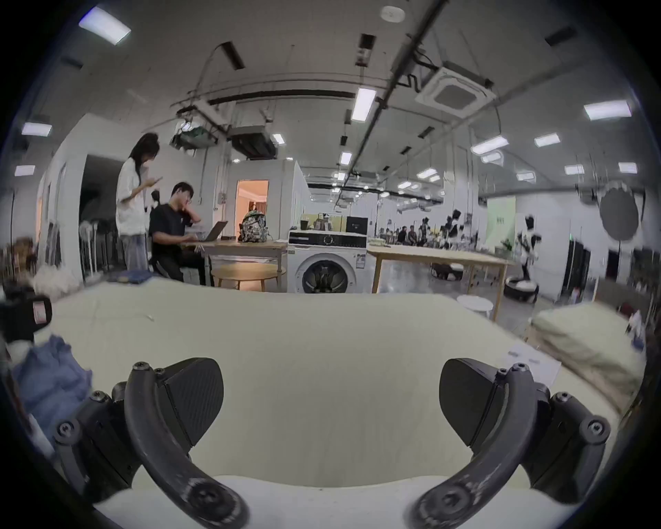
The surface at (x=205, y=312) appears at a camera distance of 0.631m.
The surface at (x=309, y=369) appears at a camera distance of 0.424m.
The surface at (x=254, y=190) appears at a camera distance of 6.376m.
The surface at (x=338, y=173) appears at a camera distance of 7.922m.
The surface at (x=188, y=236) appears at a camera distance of 1.468m.
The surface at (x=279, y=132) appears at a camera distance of 6.734m.
